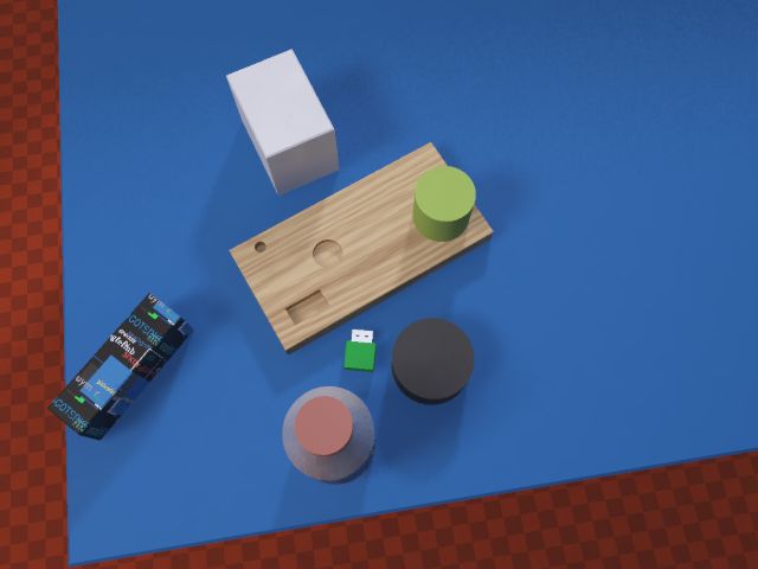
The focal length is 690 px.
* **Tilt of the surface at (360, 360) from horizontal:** 1 deg
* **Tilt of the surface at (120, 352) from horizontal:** 0 deg
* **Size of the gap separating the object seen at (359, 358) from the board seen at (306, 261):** 0.8 cm
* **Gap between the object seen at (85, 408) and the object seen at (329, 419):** 10.1 cm
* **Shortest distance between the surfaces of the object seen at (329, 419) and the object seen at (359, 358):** 2.4 cm
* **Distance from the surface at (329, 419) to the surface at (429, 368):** 10.9 cm
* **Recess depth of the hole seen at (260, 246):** 0.7 cm
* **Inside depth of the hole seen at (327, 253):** 0.4 cm
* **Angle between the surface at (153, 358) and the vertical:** 1 deg
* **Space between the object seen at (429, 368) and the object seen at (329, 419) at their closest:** 3.0 cm
